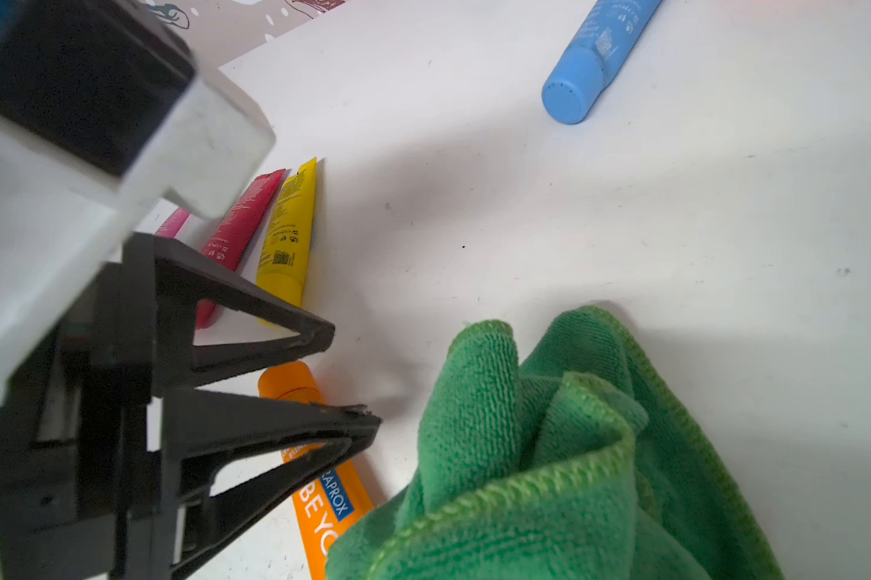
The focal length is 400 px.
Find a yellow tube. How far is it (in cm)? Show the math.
Pixel: (284, 259)
Endpoints: (267, 226), (310, 233)
Apparent size = √((310 - 267)² + (233 - 226)²) = 44 px
Actual size ≈ 2.9 cm
Distance = focal length · actual size / apparent size = 400 · 2.9 / 44 = 26.4 cm
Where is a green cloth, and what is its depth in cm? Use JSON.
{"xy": [567, 547], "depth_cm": 5.9}
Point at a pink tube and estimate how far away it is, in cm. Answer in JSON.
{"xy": [225, 240], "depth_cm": 28.0}
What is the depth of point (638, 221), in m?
0.162
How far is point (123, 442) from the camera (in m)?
0.102
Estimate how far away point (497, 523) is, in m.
0.060
